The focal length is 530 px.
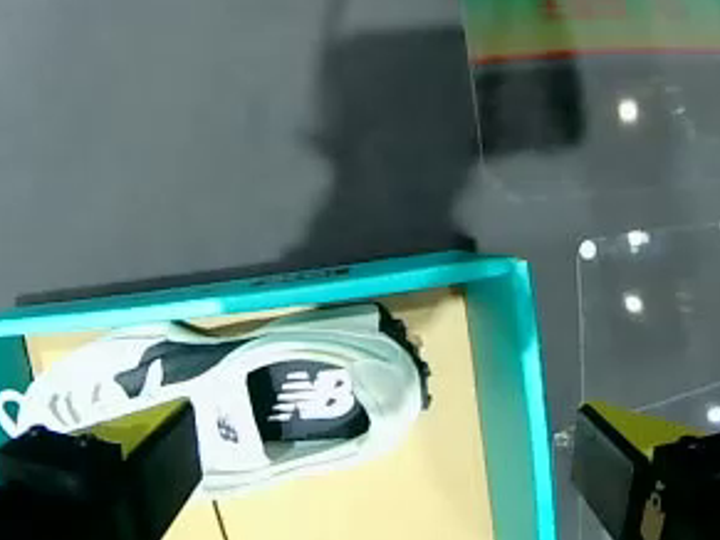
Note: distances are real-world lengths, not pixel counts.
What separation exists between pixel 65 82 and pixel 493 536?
1.652 feet

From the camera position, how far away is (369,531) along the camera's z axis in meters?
0.375

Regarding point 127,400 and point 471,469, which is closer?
point 127,400

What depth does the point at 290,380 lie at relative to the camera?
0.318 metres

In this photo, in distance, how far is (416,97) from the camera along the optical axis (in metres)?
0.361

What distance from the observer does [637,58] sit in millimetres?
355

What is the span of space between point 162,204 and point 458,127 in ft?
0.739

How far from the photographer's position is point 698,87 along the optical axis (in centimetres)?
35.5

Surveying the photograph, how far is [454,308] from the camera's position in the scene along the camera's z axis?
0.366 metres

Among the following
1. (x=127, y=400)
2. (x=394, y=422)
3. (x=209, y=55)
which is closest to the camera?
(x=394, y=422)

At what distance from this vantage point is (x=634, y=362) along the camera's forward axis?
37.0 centimetres

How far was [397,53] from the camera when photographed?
0.359 meters

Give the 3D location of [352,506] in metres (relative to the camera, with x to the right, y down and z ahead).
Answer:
(-0.009, 0.182, 0.375)

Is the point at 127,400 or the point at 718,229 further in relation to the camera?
the point at 718,229

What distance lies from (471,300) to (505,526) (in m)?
0.163

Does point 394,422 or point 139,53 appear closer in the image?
point 394,422

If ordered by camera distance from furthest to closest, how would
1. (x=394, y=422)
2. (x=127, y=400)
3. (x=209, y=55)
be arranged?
(x=209, y=55)
(x=127, y=400)
(x=394, y=422)

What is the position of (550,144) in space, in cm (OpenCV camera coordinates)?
(14.0, -9.1, 36.1)

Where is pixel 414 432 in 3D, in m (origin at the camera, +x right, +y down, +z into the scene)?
(0.038, 0.120, 0.372)

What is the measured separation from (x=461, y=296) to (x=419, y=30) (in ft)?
0.647

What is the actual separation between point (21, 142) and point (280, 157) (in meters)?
0.234

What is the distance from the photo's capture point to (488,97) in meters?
0.360

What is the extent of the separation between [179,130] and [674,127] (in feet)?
1.279
